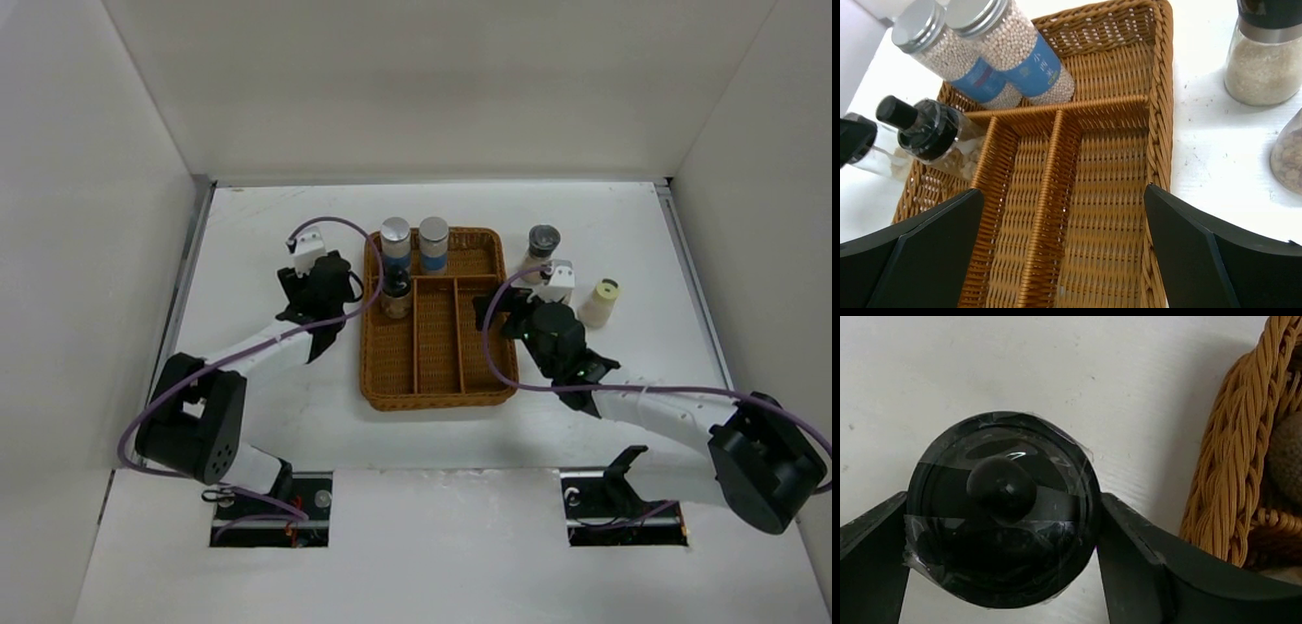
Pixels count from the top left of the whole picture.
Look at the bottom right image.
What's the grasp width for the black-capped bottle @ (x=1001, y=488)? The true width of the black-capped bottle @ (x=1001, y=488) is 5.9 cm.
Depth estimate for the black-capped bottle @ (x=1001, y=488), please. From where the picture was taken, the black-capped bottle @ (x=1001, y=488) is about 11.0 cm away.
